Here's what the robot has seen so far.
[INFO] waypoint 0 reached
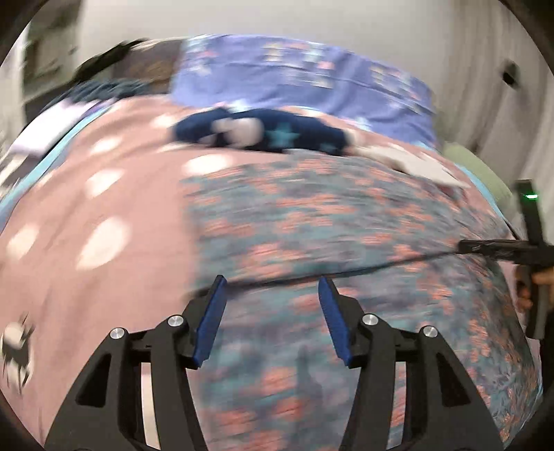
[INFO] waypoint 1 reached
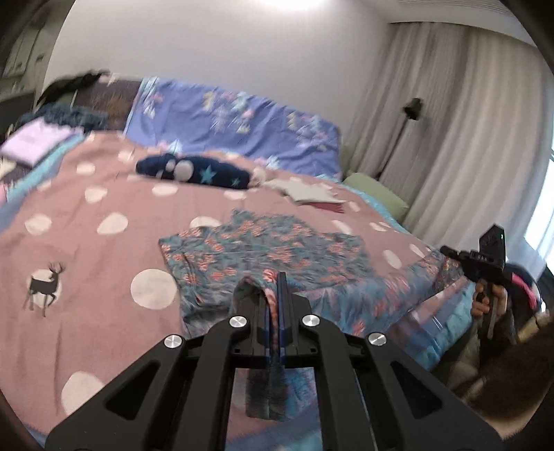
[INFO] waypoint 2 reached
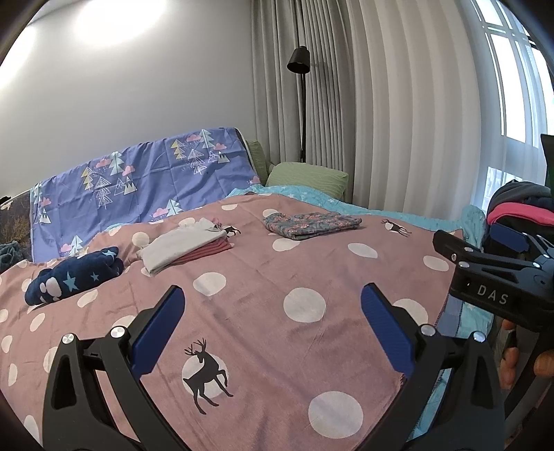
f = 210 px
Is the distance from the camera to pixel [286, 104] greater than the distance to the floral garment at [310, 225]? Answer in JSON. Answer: {"value": true}
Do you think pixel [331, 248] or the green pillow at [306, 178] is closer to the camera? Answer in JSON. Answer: {"value": "pixel [331, 248]"}
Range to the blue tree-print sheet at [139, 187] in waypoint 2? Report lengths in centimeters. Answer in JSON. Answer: {"value_cm": 94.5}
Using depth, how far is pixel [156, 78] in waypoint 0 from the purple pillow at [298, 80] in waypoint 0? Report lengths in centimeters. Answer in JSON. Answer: {"value_cm": 65.4}
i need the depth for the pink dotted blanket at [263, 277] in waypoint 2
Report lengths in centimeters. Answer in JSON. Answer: {"value_cm": 38.0}
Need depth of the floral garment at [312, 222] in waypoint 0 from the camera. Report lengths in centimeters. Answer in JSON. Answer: {"value_cm": 21.0}
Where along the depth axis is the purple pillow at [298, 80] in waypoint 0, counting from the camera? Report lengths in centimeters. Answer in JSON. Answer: {"value_cm": 80.2}
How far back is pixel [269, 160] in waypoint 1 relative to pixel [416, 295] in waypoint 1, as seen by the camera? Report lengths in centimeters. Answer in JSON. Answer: {"value_cm": 105.6}
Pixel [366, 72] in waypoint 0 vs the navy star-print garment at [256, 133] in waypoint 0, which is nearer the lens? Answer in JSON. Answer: {"value": "navy star-print garment at [256, 133] in waypoint 0"}
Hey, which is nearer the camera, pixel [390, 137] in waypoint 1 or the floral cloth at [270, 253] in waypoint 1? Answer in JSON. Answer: {"value": "floral cloth at [270, 253] in waypoint 1"}
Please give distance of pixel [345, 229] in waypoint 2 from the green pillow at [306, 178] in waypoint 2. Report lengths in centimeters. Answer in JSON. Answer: {"value_cm": 58.2}
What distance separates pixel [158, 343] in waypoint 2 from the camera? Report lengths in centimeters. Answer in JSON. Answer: {"value_cm": 7.4}
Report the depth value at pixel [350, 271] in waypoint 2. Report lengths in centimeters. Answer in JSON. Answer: {"value_cm": 36.1}
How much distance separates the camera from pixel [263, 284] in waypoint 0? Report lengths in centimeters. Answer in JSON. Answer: {"value_cm": 15.0}
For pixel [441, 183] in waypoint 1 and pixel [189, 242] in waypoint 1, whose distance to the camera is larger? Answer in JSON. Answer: {"value": "pixel [441, 183] in waypoint 1"}
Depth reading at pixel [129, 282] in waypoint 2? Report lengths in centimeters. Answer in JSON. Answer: {"value_cm": 37.5}
